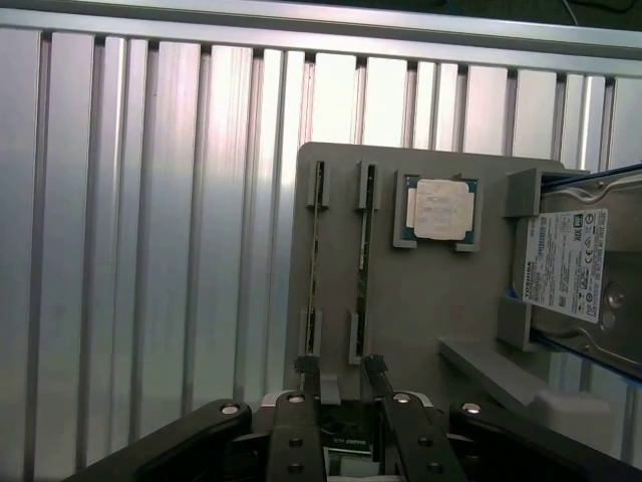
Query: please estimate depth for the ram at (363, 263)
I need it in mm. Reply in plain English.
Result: Approximately 289 mm.
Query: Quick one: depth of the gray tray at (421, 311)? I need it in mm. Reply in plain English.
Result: Approximately 301 mm.
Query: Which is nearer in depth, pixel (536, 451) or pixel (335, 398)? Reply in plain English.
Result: Pixel (536, 451) is the nearer one.
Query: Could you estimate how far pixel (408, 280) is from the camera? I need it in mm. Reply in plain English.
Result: It's roughly 300 mm from the lens.
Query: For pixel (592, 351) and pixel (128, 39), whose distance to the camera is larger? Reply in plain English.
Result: Farther: pixel (128, 39)
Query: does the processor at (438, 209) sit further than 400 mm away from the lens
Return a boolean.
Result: False
